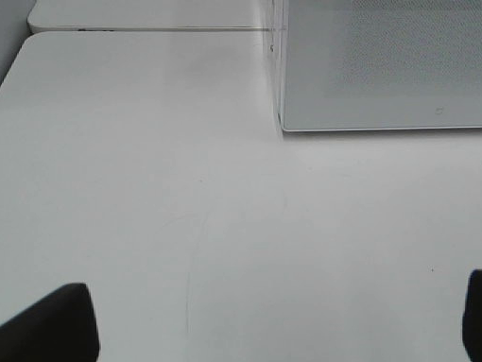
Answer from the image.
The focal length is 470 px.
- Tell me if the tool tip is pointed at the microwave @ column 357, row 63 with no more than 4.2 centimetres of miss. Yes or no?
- no
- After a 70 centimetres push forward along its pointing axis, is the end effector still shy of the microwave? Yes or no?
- no
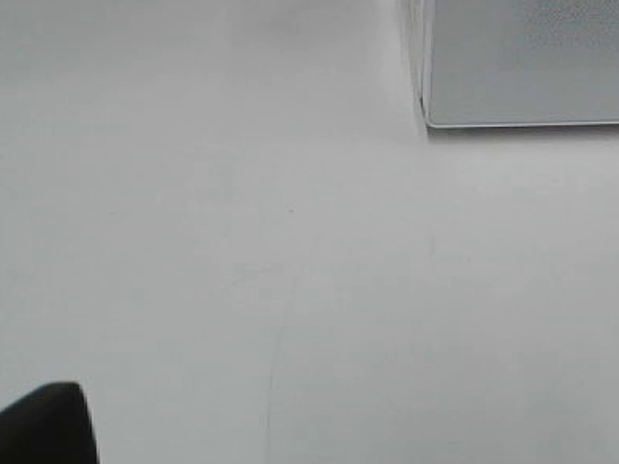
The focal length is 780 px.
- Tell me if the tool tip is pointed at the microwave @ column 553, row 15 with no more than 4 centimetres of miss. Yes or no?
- no
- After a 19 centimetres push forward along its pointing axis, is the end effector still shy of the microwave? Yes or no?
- yes
